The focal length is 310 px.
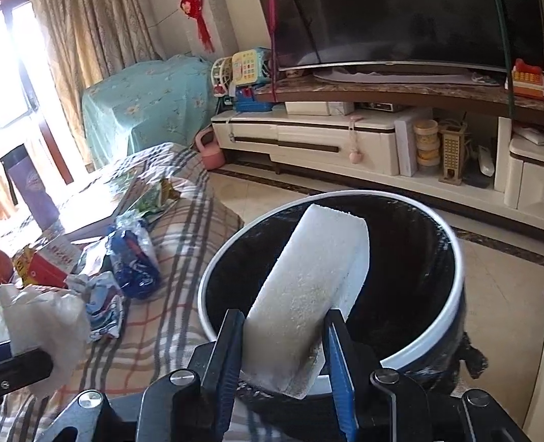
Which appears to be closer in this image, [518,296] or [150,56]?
[518,296]

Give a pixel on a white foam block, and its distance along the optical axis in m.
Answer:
[307,290], 0.119 m

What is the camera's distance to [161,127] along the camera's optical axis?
1.688m

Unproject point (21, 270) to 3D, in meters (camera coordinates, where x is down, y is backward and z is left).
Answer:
(0.055, -0.286, 0.304)

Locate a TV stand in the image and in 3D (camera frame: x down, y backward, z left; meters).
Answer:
[351,143], at (-0.301, -1.149, -0.300)

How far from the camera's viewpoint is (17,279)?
40.2cm

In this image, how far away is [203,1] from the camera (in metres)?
1.612

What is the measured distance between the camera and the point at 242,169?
1770 mm

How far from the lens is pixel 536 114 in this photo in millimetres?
609

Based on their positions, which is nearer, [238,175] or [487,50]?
[487,50]

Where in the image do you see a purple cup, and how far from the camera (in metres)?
[30,188], 0.511 metres

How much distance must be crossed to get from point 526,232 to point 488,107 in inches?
16.67

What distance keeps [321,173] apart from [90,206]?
107.9 centimetres

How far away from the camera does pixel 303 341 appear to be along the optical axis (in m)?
0.109

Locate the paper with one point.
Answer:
(46, 325)

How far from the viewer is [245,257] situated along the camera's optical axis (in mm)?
290

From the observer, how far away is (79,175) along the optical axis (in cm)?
230.6

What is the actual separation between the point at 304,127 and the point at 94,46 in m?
2.013

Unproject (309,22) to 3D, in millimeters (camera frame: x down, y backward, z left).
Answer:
(-895, -1193, -160)

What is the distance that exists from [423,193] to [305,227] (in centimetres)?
103.2

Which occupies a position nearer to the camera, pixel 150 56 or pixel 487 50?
pixel 487 50
